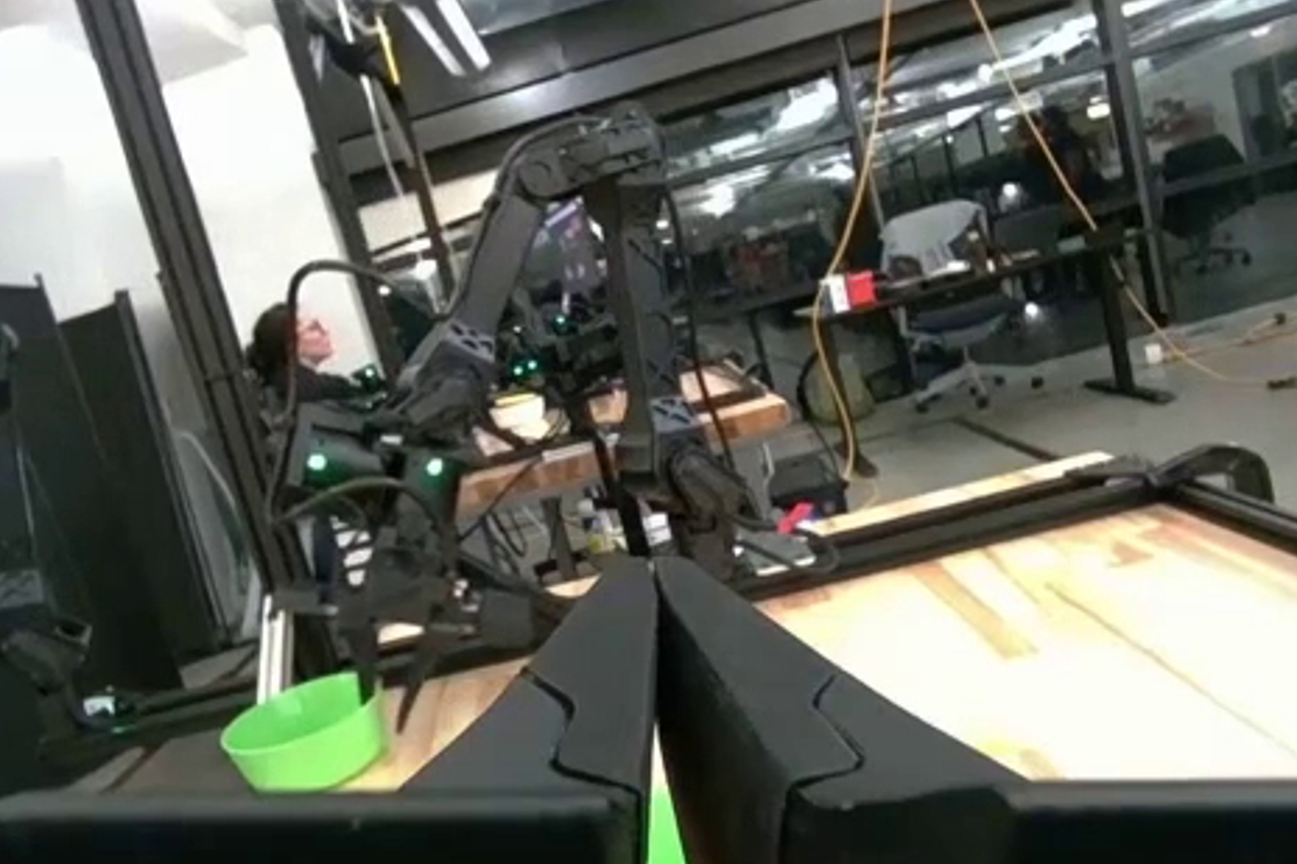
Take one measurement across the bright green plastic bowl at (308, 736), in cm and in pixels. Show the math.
Actual span: about 10.0 cm
Edge pixels: (240, 772), (378, 704)
Span in pixels = sqrt((378 - 240)^2 + (772 - 704)^2) = 154 px
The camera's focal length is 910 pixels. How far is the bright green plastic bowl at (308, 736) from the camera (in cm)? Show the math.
Depth = focal length * actual span / span in pixels = 910 * 10.0 / 154 = 59.1 cm
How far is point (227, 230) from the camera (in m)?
3.510
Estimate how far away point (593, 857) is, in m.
0.034
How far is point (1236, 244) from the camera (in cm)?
361.9
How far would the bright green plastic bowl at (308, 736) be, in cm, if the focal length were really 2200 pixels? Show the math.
Depth = focal length * actual span / span in pixels = 2200 * 10.0 / 154 = 142.9 cm
